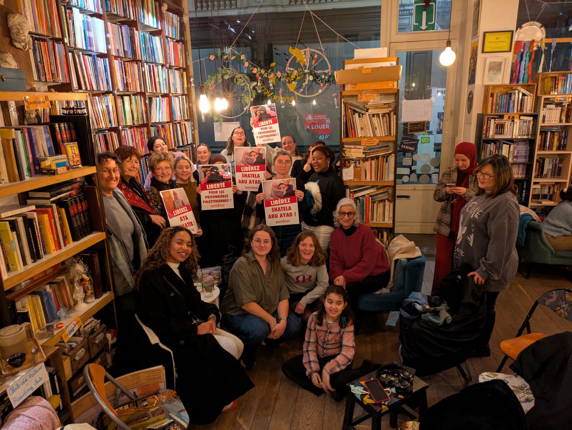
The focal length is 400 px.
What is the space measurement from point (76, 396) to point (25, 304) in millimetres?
636

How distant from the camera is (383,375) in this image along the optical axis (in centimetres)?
236

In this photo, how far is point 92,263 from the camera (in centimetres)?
264

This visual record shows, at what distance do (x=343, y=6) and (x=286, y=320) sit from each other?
4765mm

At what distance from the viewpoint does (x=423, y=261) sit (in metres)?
3.44

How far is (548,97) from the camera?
5133 millimetres

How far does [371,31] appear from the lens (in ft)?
19.2

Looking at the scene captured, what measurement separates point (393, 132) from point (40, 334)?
3.49 meters

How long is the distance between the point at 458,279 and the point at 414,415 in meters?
0.98

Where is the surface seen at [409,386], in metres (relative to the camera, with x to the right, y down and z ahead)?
(0.68, 0.95, 2.22)

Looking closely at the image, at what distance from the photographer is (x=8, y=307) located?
1.98 metres

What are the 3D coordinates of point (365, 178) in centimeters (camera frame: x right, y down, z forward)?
(86, -40, 432)

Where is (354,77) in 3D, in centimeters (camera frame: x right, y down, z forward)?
(69, -139, 406)

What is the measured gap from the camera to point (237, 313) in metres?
3.20

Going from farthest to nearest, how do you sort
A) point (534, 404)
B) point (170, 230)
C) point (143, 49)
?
point (143, 49) > point (170, 230) > point (534, 404)

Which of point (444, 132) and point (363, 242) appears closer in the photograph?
point (363, 242)

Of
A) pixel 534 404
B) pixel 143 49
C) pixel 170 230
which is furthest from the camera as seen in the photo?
pixel 143 49

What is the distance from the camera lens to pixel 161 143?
446 cm

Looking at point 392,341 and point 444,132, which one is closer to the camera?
point 392,341

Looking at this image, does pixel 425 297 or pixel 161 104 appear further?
pixel 161 104

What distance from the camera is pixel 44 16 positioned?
3.36m

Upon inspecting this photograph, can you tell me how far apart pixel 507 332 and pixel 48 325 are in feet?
11.9

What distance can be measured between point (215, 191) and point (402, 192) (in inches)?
138
